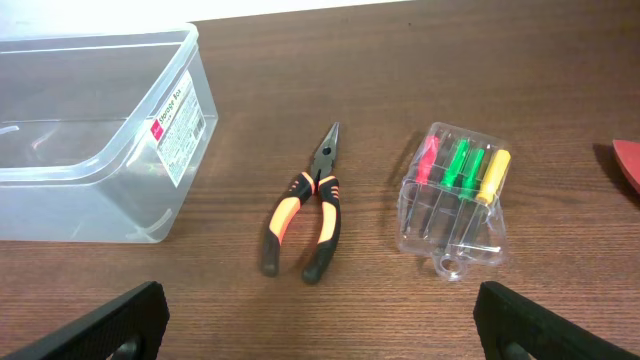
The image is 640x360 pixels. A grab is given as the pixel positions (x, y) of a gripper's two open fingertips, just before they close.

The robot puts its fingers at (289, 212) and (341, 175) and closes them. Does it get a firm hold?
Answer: No

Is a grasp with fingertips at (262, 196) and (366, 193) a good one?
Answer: Yes

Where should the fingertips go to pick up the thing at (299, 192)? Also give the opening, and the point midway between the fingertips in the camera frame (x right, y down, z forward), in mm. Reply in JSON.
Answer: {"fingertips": [[285, 185], [354, 196]], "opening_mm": 62, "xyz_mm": [2, 10, 280]}

